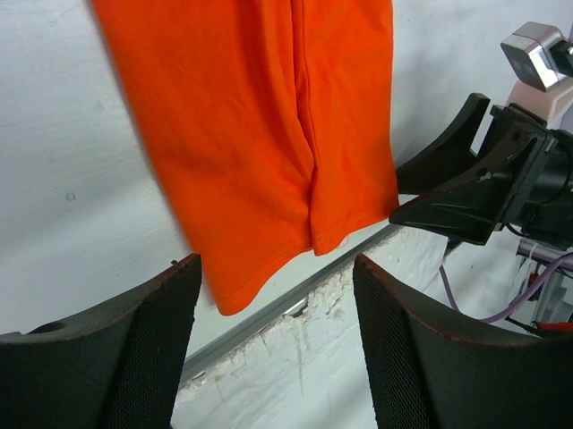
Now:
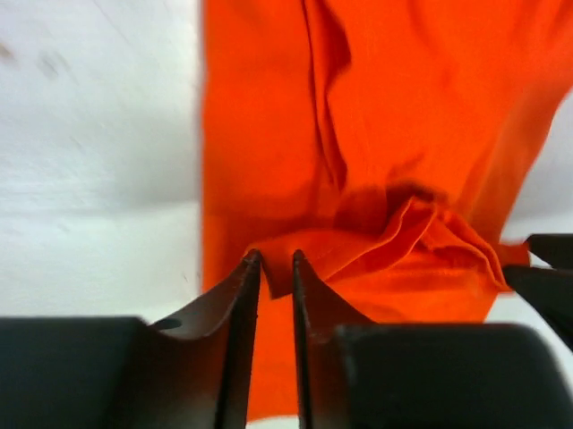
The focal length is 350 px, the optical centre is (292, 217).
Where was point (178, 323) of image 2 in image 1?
on the gripper
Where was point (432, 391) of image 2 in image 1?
on the gripper
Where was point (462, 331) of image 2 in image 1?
on the gripper
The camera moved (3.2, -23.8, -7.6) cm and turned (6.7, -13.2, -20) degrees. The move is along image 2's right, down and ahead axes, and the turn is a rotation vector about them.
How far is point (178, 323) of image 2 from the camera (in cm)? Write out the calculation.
Same point in image 1: it moves with the camera, so can't triangulate
Depth ≈ 7.8 cm
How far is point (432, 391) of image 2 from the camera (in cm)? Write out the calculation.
Same point in image 1: it moves with the camera, so can't triangulate
Depth ≈ 3.0 cm
